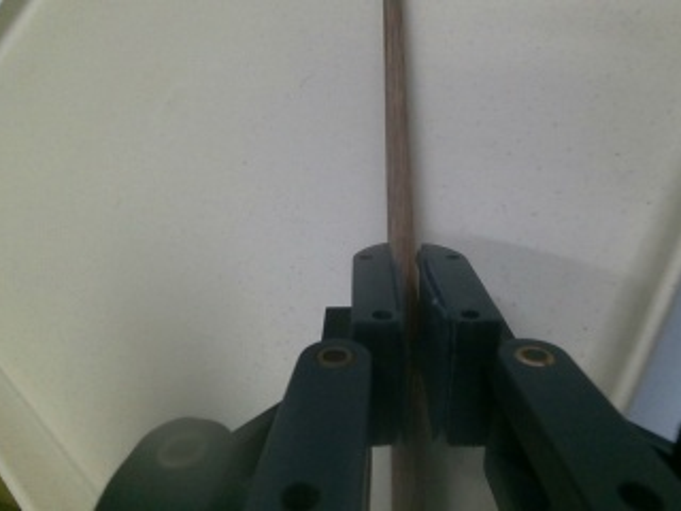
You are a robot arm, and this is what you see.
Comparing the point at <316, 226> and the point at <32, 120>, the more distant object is the point at <32, 120>.
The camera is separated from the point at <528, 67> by 120 mm.
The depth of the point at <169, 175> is 177 mm.
